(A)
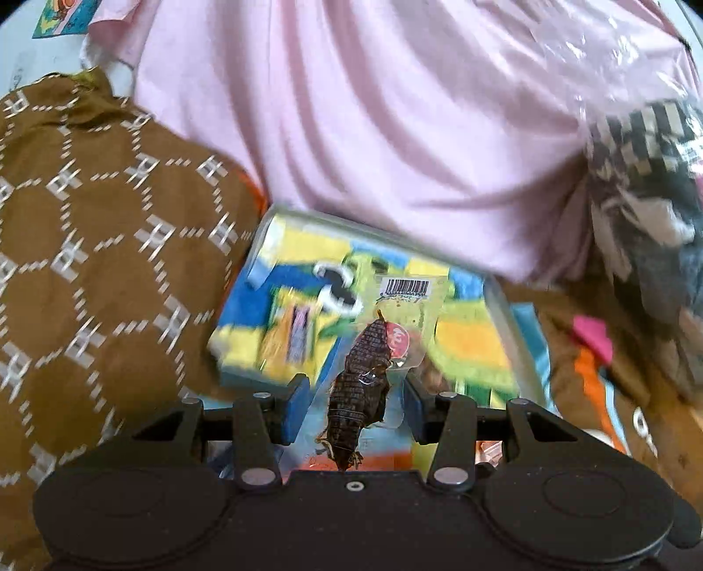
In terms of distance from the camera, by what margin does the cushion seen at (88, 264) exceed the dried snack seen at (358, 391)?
42 mm
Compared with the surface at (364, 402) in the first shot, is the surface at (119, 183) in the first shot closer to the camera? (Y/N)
N
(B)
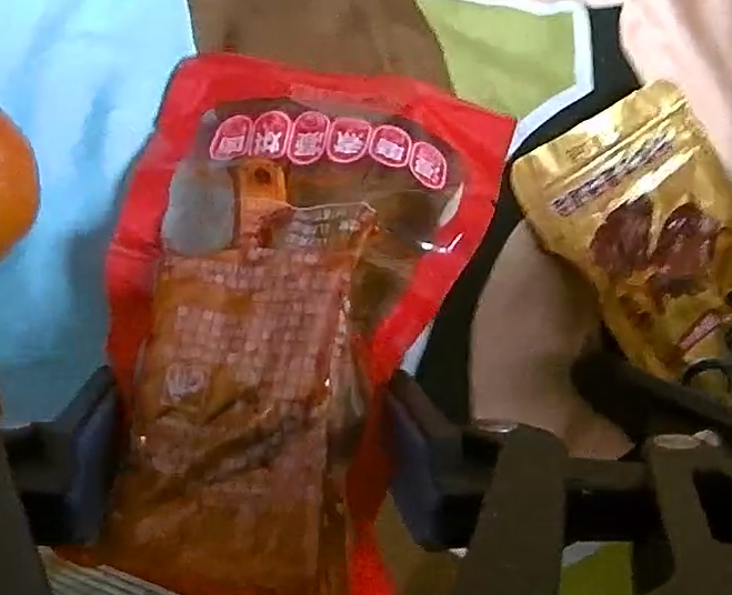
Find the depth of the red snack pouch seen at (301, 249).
136 mm
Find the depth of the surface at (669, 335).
200 mm
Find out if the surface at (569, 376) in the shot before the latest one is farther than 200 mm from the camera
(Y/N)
Y
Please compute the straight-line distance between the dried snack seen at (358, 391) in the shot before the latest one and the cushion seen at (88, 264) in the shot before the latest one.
217 mm
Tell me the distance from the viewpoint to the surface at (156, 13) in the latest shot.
191 mm
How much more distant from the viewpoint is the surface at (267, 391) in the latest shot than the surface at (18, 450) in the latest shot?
25 mm
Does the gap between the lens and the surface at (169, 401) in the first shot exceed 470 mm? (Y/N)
N
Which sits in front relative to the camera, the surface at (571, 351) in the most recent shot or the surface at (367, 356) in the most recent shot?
the surface at (367, 356) in the most recent shot
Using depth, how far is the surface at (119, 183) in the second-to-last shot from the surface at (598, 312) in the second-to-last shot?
705 mm
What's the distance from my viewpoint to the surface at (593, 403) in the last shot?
193 mm
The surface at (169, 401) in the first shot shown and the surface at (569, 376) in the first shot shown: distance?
460 mm
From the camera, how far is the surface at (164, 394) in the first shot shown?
208 mm
